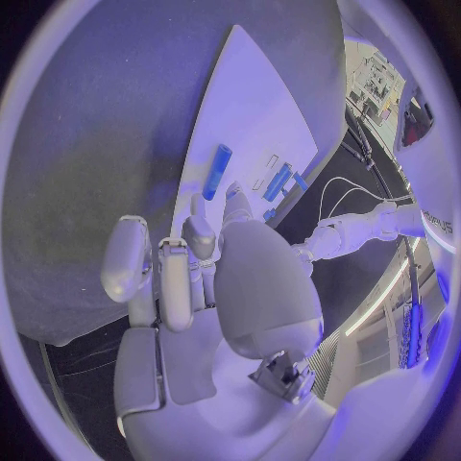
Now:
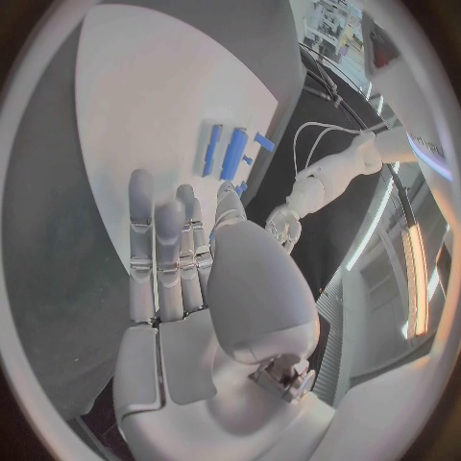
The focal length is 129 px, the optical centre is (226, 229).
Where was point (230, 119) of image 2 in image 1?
[281, 154]
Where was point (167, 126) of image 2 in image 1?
[246, 141]
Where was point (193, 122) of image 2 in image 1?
[260, 146]
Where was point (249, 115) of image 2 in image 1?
[294, 155]
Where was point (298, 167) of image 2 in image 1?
[321, 215]
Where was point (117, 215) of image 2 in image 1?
[192, 184]
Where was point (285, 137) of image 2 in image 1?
[316, 183]
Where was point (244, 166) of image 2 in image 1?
[280, 196]
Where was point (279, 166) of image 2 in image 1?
[304, 208]
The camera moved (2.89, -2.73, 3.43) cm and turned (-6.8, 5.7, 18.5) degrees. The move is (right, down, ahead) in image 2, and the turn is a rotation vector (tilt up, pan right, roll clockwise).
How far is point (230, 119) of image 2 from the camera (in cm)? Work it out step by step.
In image 1: (281, 154)
Lens distortion: too large to triangulate
Depth by eye ≈ 15.1 cm
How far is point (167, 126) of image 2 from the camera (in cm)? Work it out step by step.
In image 1: (246, 141)
Lens distortion: too large to triangulate
Depth by eye ≈ 8.5 cm
